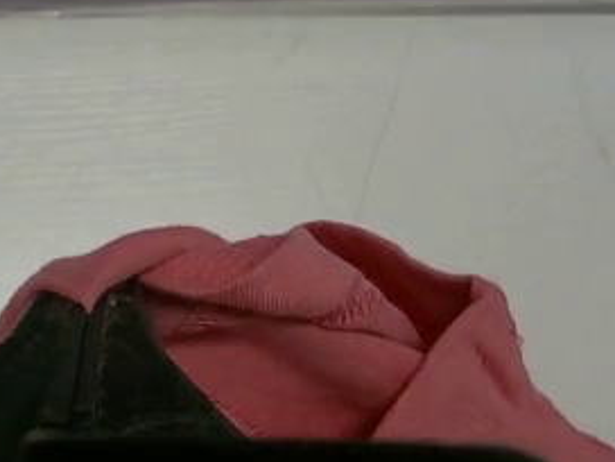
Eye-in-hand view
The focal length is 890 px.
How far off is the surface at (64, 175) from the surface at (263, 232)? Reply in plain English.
About 0.082 meters apart.
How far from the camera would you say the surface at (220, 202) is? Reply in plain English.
Roughly 0.354 meters.
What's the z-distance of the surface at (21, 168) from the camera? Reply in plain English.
That's 0.335 meters.
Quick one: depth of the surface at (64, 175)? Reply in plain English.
That's 0.340 meters.
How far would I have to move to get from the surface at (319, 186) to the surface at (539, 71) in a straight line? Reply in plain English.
About 0.118 meters apart.
